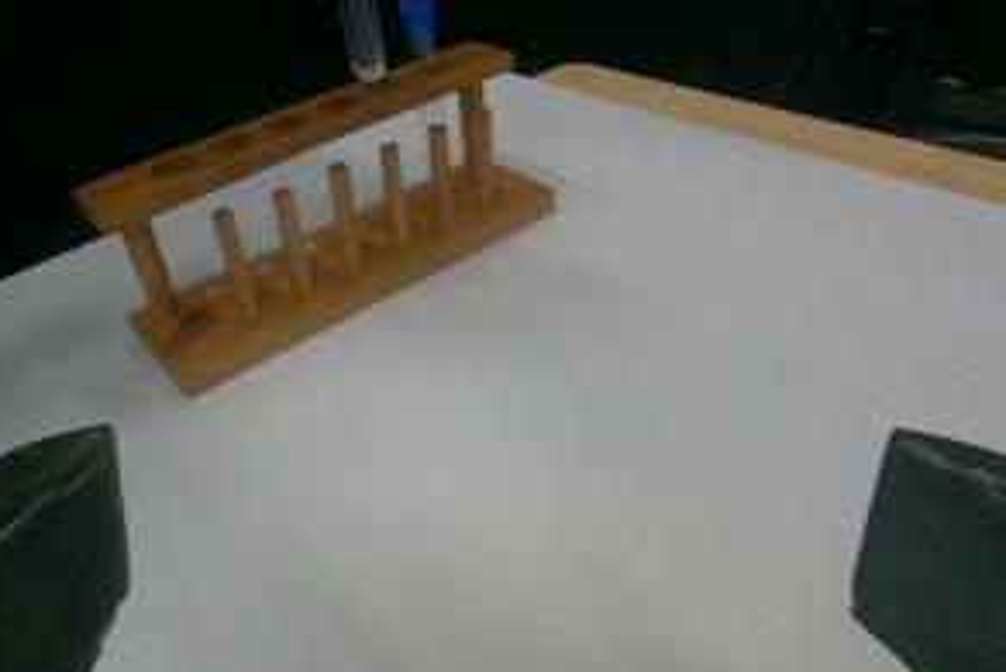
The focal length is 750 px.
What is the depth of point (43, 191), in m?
1.02
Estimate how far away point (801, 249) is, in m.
0.39
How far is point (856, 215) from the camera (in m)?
0.40
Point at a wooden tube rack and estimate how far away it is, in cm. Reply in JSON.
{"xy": [218, 325], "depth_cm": 36.8}
